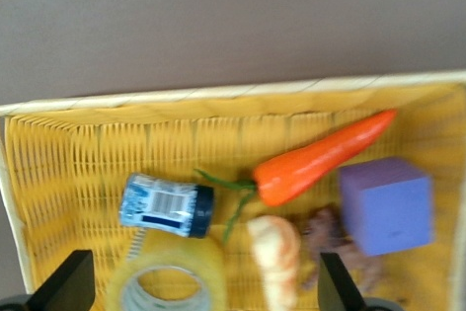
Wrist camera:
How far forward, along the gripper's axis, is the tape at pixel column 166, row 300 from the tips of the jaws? 22.6 cm.
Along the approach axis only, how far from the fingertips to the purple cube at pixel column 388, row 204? Still 15.0 cm.
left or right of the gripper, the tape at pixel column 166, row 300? Going by the photo, left.
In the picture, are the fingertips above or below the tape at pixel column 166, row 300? The fingertips appear above the tape at pixel column 166, row 300 in the picture.
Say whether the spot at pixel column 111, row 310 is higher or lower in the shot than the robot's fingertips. In the shot, the spot at pixel column 111, row 310 appears lower than the robot's fingertips.
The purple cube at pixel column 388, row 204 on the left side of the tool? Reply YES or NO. NO
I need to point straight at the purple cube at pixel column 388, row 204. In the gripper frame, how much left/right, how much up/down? Go 14.0 cm to the right and 2.7 cm down.
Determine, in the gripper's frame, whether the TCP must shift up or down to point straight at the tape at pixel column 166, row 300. For pointing at the tape at pixel column 166, row 300, the required vertical shift in the end effector's frame is down.
